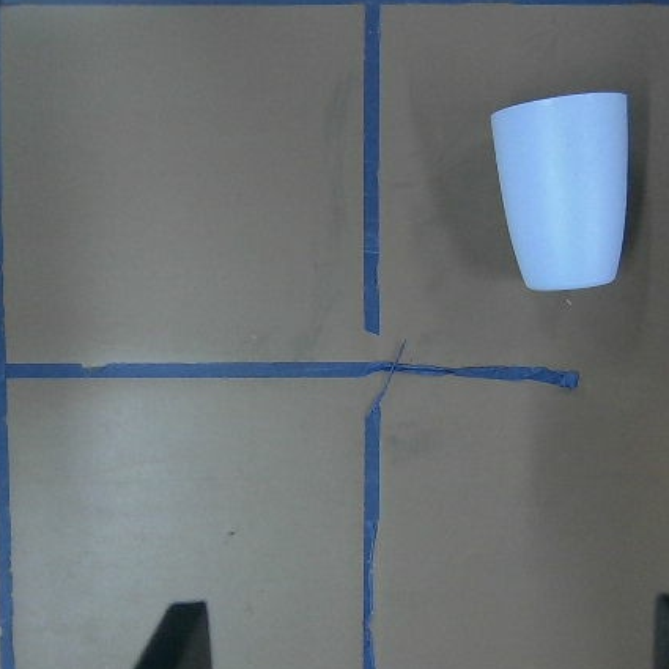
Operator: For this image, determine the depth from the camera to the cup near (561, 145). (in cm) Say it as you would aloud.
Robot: Forty-one centimetres.
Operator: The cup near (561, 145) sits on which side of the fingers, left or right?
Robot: Right.
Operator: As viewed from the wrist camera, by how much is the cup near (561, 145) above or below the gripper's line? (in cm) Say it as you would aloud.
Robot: Fifteen centimetres up.
